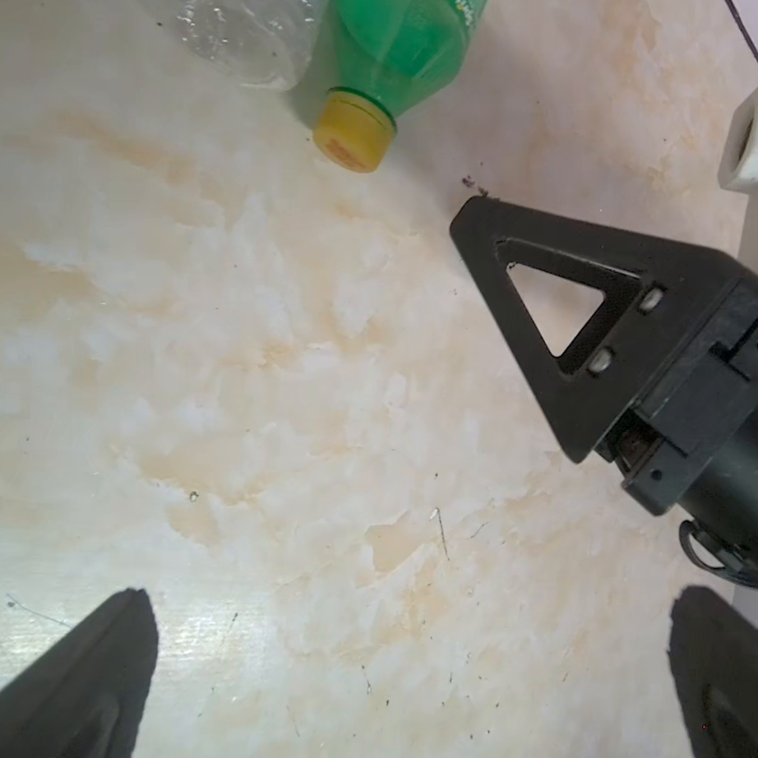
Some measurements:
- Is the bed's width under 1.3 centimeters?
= not visible
- How wide is the yellow cap, so I know how far to open the claw? Give it in cm. Leave out the unit.
= 2.8
